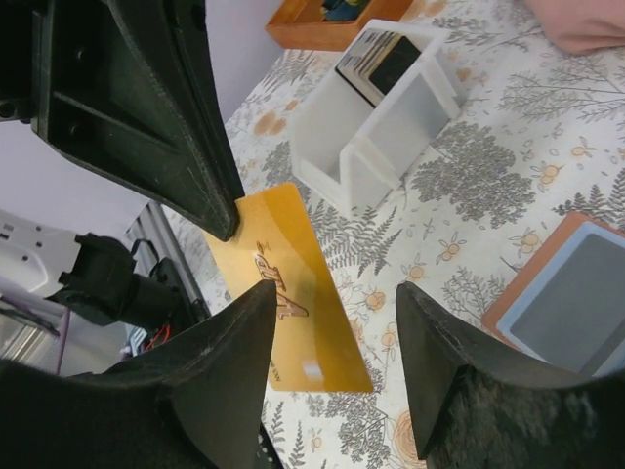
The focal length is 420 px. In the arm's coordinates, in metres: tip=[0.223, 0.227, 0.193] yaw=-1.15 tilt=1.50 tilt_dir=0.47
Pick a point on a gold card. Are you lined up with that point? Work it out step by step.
Gold card: at (271, 251)
Going straight down, the gripper lands at: (337, 292)
Gap right in the image ~ -0.019 m
Gap up in the image ~ 0.016 m
Image right, in the arm's axes = (cos(yaw), sin(yaw)) = (cos(-1.15), sin(-1.15)) = (0.408, -0.913)
Image up, in the arm's axes = (-sin(yaw), cos(yaw)) = (0.913, 0.408)
Move = gap right * image right + gap up * image up = -0.019 * (0.408, -0.913) + 0.016 * (0.913, 0.408) = (0.007, 0.024) m
Goal = tip + move = (0.223, 0.227) + (0.007, 0.024) = (0.230, 0.251) m
Distance to move = sqrt(0.007**2 + 0.024**2) = 0.025 m
Lined up (within 0.02 m)? 0.025 >= 0.02, so no
